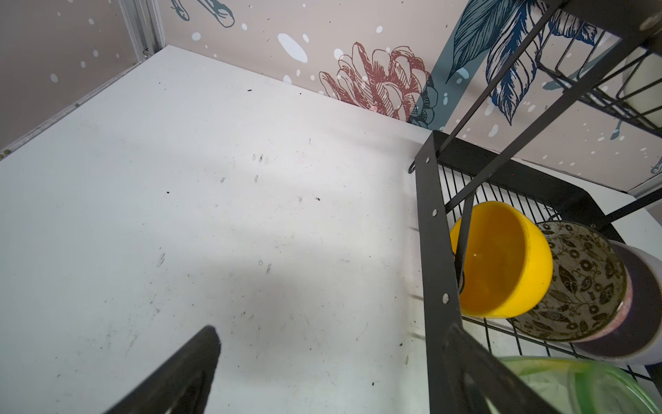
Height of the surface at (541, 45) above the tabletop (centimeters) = 17.9
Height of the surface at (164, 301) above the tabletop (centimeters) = 0.0
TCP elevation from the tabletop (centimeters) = 13.4
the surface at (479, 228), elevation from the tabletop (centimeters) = 6.5
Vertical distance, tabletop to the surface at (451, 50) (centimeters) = 12.7
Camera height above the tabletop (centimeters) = 23.6
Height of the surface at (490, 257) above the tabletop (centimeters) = 5.6
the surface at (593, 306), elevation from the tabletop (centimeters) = 7.0
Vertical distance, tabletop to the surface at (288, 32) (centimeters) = 6.9
